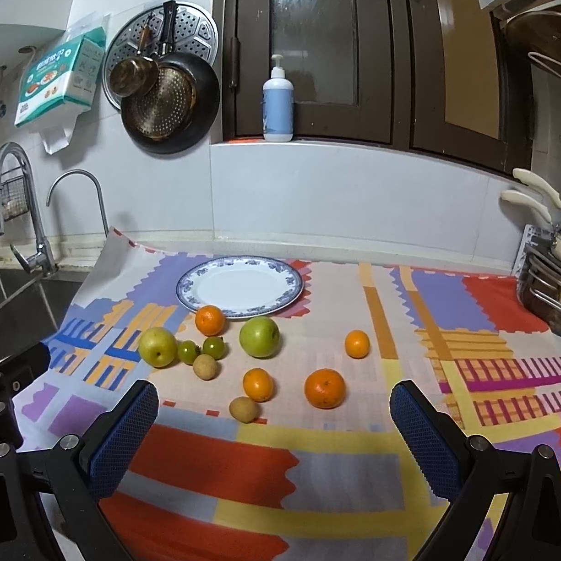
> Suppose the yellow pear gets nudged to the right in the picture; would it end up more centred? Format: JSON
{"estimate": "yes"}
> If the picture were mirrored vertically, on which side of the yellow pear would the soap bottle seen at (278, 106) show up, left or right? Format: JSON
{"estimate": "right"}
> If the robot must leave behind whichever item appears nearer the bottom of the photo, which of the yellow pear or the soap bottle seen at (278, 106) does it take? Format: JSON
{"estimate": "the soap bottle"}
> To guard the small orange seen at (357, 344) against a sideways collision with the tan round fruit seen at (204, 367), on which side of the small orange seen at (357, 344) should a bumper go, left or right? Format: JSON
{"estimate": "left"}
